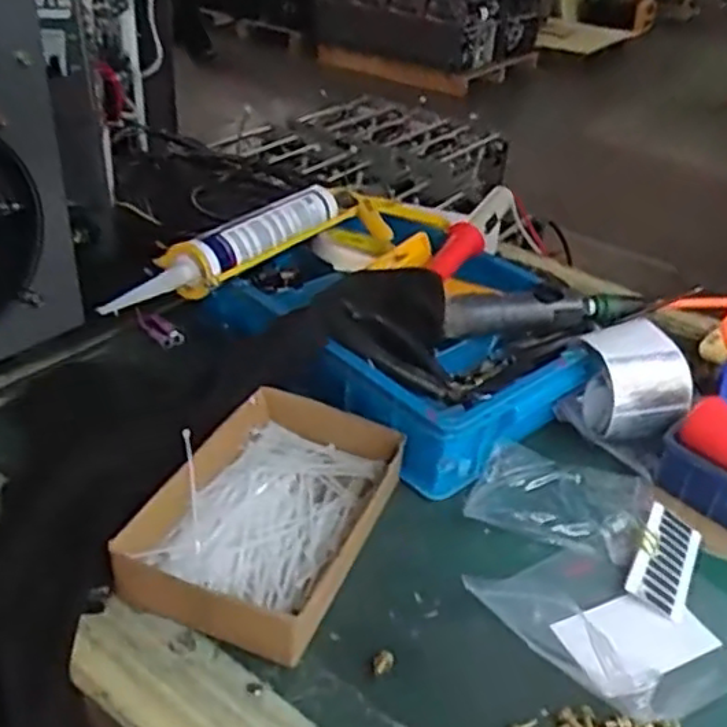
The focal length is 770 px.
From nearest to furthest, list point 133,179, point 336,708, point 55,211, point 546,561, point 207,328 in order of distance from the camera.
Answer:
1. point 336,708
2. point 546,561
3. point 55,211
4. point 207,328
5. point 133,179

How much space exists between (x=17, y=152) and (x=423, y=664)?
1.691 ft

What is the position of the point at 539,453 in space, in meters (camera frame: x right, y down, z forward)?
(0.161, 0.082, 0.705)

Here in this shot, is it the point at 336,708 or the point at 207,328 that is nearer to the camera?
the point at 336,708

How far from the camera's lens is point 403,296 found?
0.70m

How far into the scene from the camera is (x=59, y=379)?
730mm

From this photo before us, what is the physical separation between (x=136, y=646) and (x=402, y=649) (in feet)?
0.58

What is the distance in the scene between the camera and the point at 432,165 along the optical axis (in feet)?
8.35

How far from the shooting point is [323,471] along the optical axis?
25.15 inches

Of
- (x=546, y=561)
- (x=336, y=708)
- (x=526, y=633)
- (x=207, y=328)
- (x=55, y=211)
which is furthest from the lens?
(x=207, y=328)

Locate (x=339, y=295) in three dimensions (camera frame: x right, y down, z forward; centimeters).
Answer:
(-2.2, -6.3, 71.9)

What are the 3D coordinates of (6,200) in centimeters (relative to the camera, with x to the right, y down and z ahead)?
(-29.4, -13.4, 63.5)

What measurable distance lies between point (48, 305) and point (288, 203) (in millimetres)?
257

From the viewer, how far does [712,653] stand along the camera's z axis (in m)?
0.54

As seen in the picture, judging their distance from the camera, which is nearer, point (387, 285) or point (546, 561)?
point (546, 561)

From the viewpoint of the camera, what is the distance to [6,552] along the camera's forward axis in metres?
0.54

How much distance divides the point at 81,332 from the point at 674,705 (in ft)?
2.02

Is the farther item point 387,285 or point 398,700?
point 387,285

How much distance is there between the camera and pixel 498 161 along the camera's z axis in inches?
108.68

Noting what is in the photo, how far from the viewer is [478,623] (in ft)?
1.77

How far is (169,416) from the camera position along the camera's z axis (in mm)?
622

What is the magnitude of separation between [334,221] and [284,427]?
28.3cm

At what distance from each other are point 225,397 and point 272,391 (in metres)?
0.05
